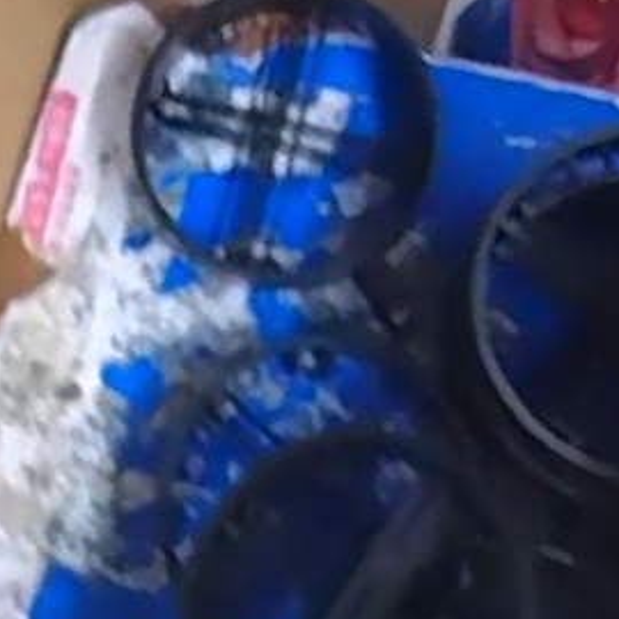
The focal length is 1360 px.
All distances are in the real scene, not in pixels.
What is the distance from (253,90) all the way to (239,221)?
4.5cm

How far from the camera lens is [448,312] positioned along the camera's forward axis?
446mm

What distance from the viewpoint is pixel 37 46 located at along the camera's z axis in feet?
1.490

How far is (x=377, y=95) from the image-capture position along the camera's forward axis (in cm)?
45.9

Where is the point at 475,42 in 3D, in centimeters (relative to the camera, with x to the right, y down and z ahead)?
(14.4, -23.2, 117.5)

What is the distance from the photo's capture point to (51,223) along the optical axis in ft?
1.492

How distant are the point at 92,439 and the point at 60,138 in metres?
0.102

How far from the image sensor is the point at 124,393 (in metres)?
0.448

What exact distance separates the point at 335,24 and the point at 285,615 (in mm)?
194

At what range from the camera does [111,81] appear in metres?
0.460

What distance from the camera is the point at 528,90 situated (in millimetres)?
462

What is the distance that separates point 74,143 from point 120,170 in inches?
0.76

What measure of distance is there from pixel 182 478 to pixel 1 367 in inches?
2.82

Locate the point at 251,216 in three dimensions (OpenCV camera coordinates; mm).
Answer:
(-20, -31, 455)

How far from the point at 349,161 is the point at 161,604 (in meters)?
0.157

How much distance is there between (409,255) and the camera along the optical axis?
452 mm

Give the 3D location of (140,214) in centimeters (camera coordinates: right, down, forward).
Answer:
(-5.6, -3.2, 44.9)

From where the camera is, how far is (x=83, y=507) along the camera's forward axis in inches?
17.36
